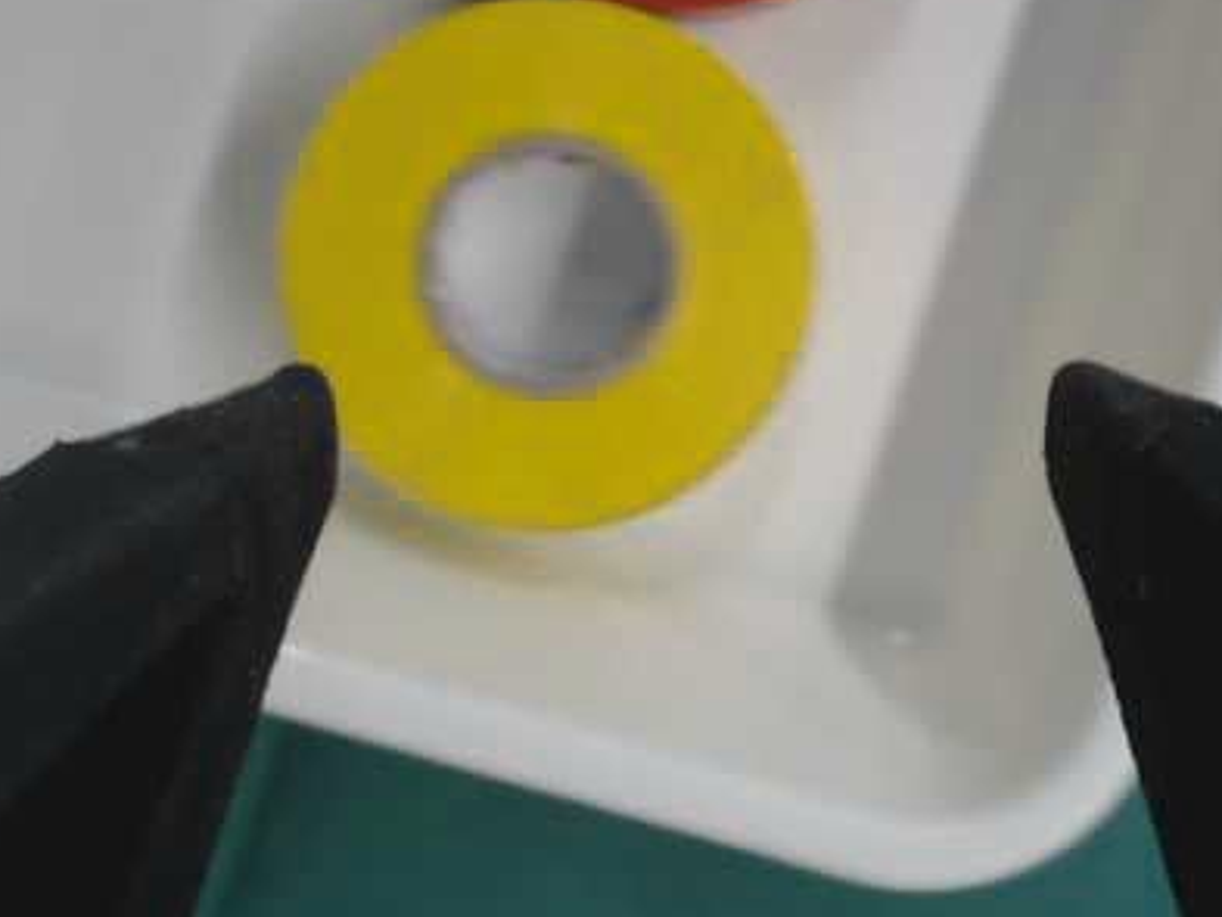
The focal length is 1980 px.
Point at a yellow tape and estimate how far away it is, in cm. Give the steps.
Position in the image: (486, 79)
Opposite edges: (432, 27), (667, 497)
Size in the image = sqrt((667 - 432)**2 + (497 - 27)**2) = 525 px
True size ~ 7.2 cm
Depth = focal length * true size / size in the image = 1980 * 7.2 / 525 = 27.2 cm
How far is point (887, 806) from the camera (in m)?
0.258
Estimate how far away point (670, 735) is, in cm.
26.1
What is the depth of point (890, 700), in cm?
27.9
